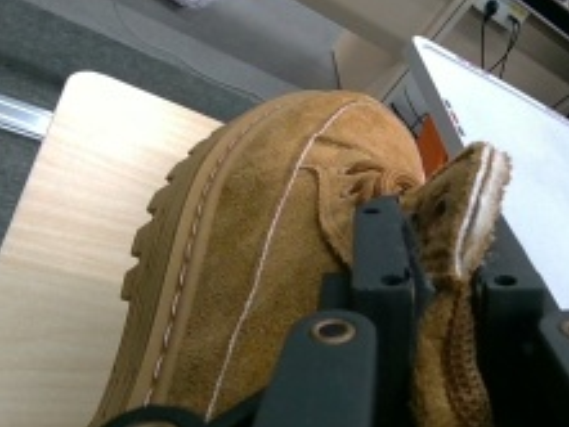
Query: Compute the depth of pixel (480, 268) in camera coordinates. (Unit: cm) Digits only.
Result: 8.5
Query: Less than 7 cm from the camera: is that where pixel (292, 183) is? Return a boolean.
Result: false
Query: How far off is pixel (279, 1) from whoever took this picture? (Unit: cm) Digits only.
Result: 232.5
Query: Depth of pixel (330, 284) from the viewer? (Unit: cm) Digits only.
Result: 9.1
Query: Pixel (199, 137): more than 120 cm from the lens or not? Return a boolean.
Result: false
